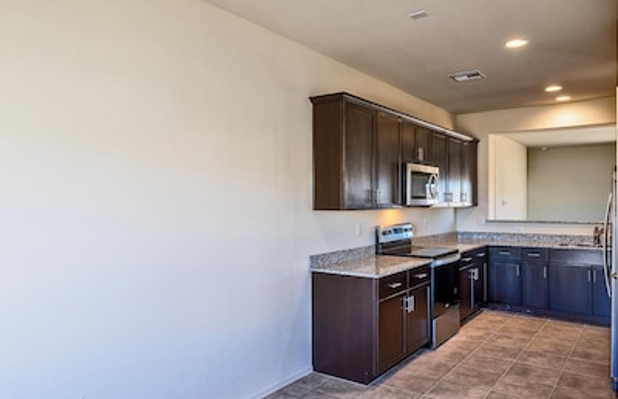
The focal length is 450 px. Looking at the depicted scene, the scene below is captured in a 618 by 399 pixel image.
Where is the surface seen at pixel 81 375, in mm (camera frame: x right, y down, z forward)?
(-1171, 911, 2355)

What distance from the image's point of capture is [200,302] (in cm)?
296

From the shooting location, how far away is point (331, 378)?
373 centimetres

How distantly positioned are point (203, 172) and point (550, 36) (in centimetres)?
285

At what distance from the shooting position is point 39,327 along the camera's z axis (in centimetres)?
220

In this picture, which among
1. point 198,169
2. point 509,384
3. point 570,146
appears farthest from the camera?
point 570,146

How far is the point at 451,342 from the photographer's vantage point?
4616mm

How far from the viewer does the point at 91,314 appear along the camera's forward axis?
2.41 metres

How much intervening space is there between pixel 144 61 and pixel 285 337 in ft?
7.34

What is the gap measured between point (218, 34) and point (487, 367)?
3489mm

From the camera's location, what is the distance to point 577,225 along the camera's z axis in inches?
233

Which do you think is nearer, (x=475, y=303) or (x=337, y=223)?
(x=337, y=223)

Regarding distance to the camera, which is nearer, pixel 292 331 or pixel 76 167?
pixel 76 167

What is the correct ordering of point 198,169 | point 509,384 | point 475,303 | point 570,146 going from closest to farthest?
point 198,169
point 509,384
point 475,303
point 570,146

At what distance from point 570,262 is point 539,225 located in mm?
851

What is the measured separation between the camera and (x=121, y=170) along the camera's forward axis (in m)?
2.57

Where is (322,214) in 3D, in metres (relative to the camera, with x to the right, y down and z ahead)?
(0.13, 0.14, 4.04)

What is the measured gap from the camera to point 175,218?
283cm

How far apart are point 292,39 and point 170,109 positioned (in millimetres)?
1371

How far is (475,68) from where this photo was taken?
4.43m

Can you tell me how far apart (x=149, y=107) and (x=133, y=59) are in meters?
0.27

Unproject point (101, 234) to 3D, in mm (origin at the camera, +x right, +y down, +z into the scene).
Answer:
(-1100, 193, 2470)

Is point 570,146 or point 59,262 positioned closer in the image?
point 59,262
